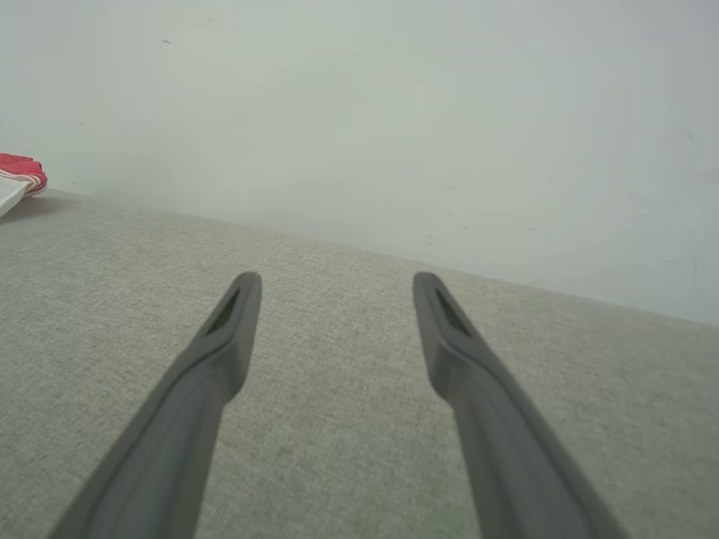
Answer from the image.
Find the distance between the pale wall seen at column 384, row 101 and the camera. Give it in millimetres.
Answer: ~435 mm
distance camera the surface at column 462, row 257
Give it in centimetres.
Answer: ~48.6 cm
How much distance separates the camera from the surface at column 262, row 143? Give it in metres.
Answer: ~0.507 m
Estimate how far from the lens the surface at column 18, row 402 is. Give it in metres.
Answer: ~0.145 m
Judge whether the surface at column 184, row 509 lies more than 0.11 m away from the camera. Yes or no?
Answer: no
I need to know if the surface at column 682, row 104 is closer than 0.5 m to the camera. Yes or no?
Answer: yes
